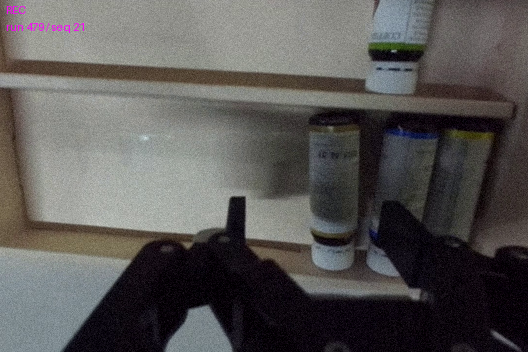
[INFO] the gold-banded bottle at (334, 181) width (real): 0.9 in
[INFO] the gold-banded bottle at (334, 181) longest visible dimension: 3.2 in
